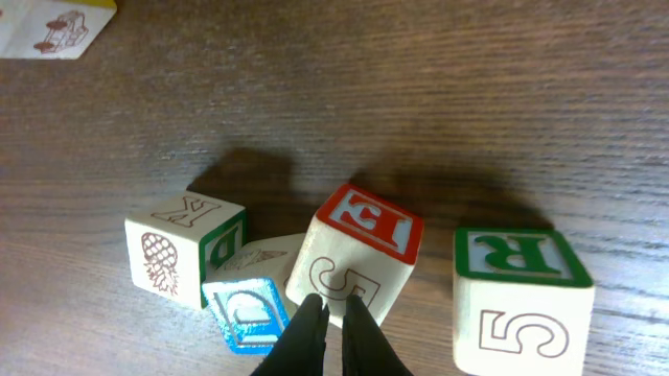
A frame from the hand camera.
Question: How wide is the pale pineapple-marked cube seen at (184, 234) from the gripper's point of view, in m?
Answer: About 0.035 m.

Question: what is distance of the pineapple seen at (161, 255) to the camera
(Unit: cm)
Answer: About 11.5 cm.

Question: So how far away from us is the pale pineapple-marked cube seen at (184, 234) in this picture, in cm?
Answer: About 11.0 cm.

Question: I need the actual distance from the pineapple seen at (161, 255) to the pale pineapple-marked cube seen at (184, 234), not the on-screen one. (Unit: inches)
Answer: About 0.5 in.

